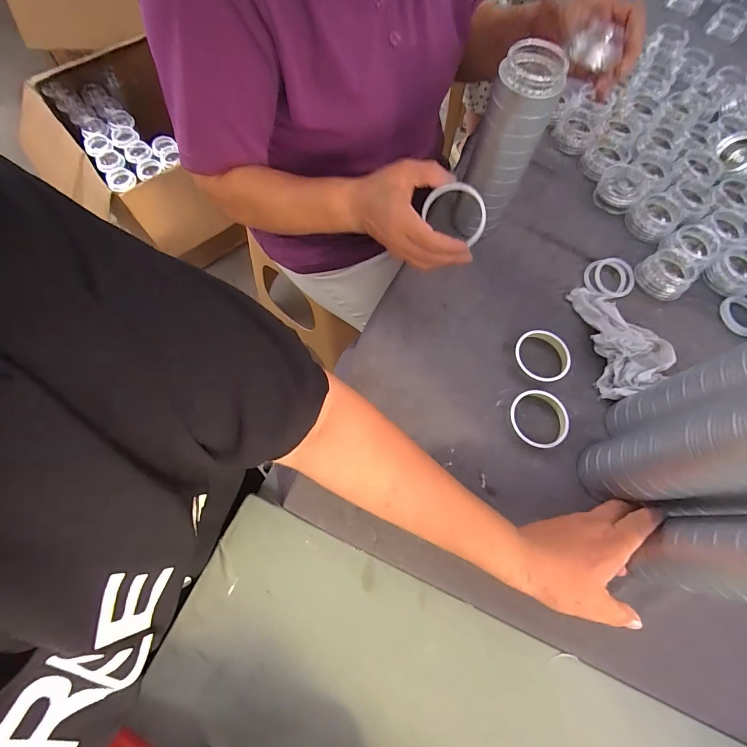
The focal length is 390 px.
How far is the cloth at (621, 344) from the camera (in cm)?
48.7
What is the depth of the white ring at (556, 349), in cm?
48.4
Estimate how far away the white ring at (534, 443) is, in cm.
45.7
